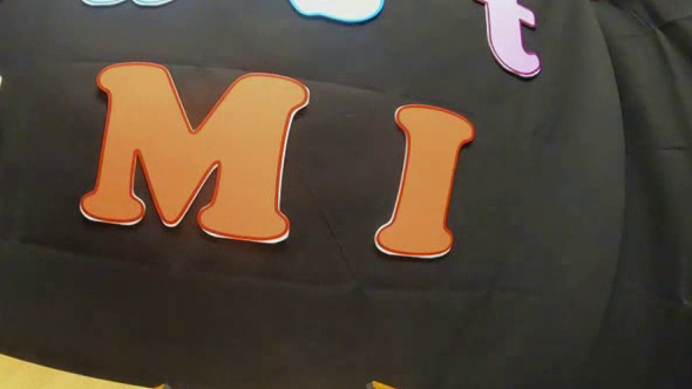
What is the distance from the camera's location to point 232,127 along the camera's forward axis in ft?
1.669

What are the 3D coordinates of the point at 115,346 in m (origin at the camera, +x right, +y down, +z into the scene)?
(-0.382, 0.294, 0.497)

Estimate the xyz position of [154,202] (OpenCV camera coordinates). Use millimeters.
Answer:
(-275, 9, 490)

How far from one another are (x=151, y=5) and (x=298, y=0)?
0.235 metres

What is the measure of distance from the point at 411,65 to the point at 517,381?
77.1 cm

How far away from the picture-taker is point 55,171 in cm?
44.6

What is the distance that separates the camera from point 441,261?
2.012 feet

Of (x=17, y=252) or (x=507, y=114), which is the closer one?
(x=17, y=252)

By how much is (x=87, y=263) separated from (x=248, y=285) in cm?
26.4

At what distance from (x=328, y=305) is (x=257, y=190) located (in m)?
0.237

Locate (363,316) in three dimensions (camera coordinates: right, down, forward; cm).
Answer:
(3.5, 22.9, 59.4)

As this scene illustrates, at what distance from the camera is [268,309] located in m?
0.553

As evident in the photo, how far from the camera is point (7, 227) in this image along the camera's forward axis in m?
0.427

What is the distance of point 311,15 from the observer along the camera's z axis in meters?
0.534

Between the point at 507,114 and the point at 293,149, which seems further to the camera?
the point at 507,114

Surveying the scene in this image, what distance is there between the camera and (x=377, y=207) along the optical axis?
57.4 cm

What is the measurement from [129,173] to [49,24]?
35.5cm

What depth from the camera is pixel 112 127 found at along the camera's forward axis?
46.4cm

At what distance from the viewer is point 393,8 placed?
1.867 feet

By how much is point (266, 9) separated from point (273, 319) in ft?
1.840

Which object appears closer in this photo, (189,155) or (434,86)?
(189,155)
